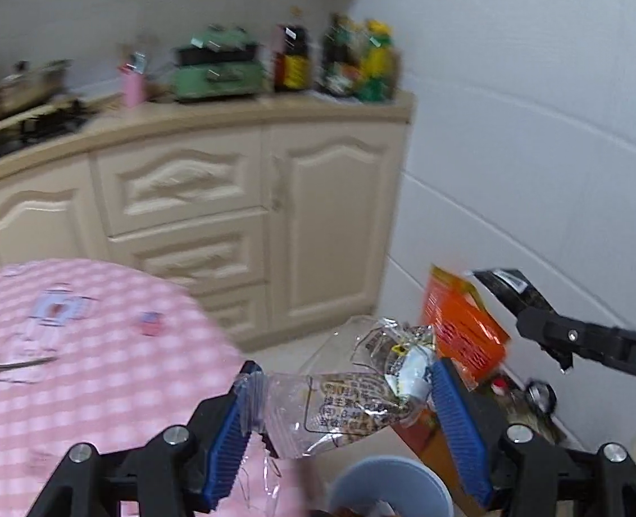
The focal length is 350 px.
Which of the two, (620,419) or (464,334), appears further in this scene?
(464,334)

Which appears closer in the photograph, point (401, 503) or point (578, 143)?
point (578, 143)

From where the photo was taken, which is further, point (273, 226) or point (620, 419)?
point (273, 226)

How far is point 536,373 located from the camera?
651 millimetres

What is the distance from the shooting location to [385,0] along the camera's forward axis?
2.775 feet

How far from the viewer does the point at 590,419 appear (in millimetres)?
509

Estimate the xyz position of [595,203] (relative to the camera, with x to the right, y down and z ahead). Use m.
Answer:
(0.497, -0.110, 0.472)

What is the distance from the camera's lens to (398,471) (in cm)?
59.8

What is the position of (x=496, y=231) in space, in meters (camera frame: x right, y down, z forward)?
(0.404, -0.065, 0.711)

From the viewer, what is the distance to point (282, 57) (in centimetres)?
93.0

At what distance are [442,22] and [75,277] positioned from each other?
92.3 cm

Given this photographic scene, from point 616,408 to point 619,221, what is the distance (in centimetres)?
37.7

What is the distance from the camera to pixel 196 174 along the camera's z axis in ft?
2.456

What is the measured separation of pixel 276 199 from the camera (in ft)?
2.857

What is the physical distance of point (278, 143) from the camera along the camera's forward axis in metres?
0.794

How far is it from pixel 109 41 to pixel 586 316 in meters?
1.563

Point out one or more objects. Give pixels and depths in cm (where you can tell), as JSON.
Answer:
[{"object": "pink checked cloth", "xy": [90, 409], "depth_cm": 18.7}, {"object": "pale blue trash bin", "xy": [396, 500], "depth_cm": 64.7}, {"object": "crumpled clear plastic wrapper", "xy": [353, 398]}]

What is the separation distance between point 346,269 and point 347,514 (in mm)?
725
